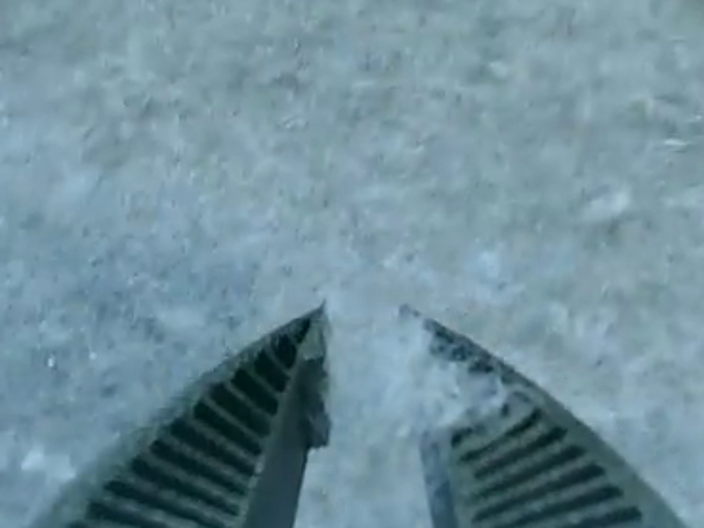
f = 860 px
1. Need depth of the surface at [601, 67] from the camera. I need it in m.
Approximately 0.210 metres.
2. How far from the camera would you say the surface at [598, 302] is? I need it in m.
Approximately 0.186 metres.
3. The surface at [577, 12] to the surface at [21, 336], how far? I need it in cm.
Approximately 15.5 centimetres.
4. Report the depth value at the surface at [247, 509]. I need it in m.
Approximately 0.093 metres.
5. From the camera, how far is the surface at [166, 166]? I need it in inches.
Approximately 8.1 inches.
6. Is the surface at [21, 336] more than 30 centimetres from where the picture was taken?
No.
